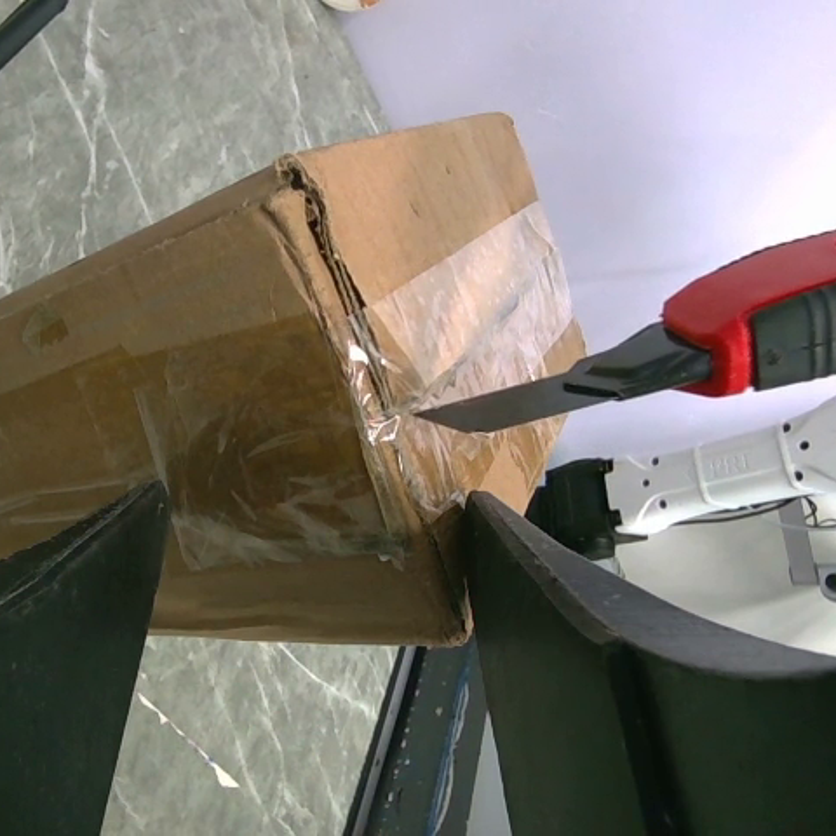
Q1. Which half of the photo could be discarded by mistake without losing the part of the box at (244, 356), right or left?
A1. right

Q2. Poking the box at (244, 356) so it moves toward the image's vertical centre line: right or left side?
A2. left

